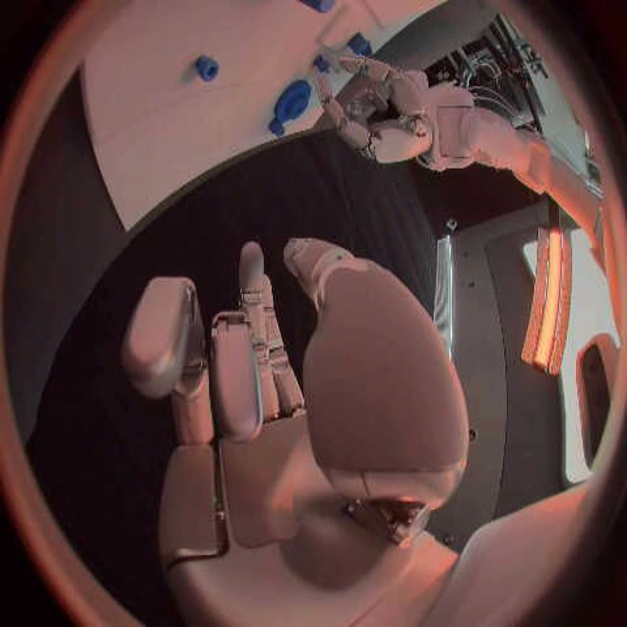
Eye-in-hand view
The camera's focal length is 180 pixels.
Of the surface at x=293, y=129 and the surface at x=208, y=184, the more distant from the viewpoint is the surface at x=293, y=129.
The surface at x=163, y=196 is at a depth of 146 millimetres.
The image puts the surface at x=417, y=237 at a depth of 1626 millimetres.
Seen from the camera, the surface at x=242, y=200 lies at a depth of 249 millimetres.
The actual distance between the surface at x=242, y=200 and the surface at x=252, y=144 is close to 76 millimetres.
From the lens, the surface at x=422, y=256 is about 1741 millimetres away.
